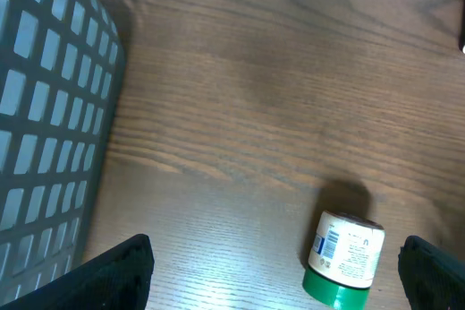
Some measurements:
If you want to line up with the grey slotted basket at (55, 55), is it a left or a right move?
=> The grey slotted basket at (55, 55)? left.
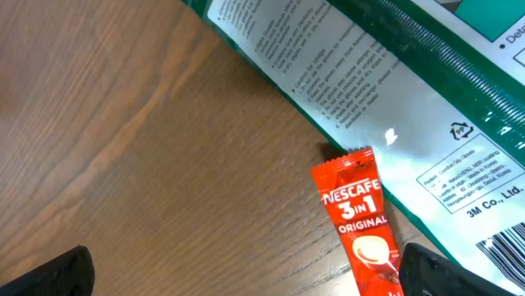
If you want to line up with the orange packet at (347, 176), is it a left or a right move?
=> The orange packet at (347, 176)? right.
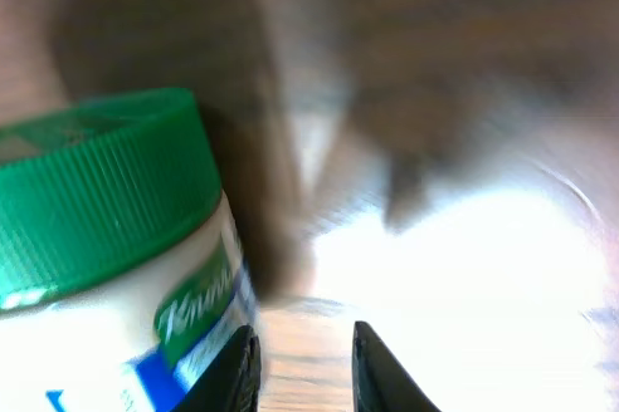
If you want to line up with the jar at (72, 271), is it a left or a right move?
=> The jar at (72, 271)? left.
